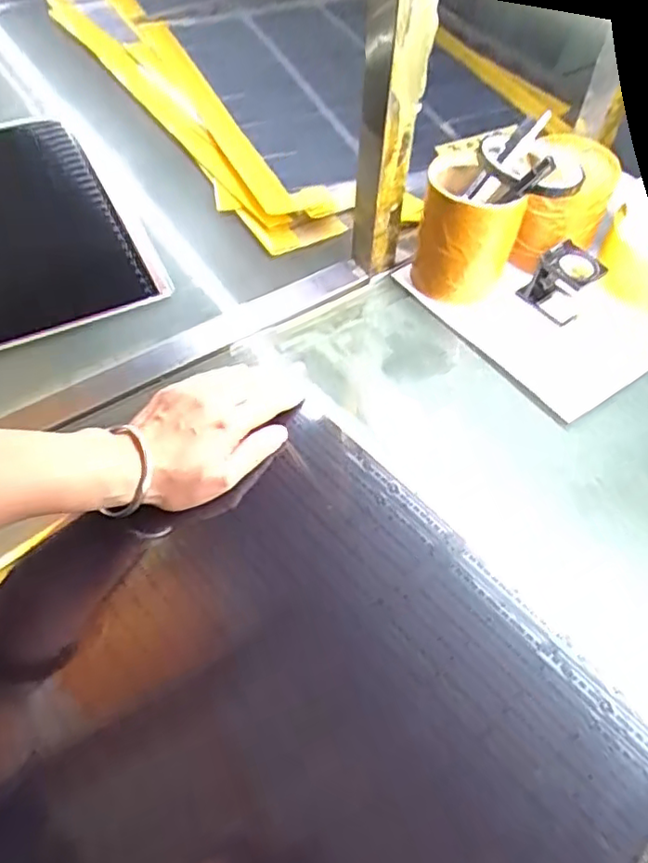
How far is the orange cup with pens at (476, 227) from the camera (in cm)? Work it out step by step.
Opposite edges: (476, 153), (450, 304)
True span: about 12.6 cm
Span in the image = sqrt((476 - 450)^2 + (304 - 153)^2) = 153 px
Focal length: about 620 px
Depth = focal length * true span / span in the image = 620 * 12.6 / 153 = 51.1 cm
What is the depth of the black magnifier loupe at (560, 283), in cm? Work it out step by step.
Opposite edges: (586, 250), (540, 312)
True span: about 6.5 cm
Span in the image = sqrt((586 - 540)^2 + (312 - 250)^2) = 77 px
Depth = focal length * true span / span in the image = 620 * 6.5 / 77 = 52.3 cm
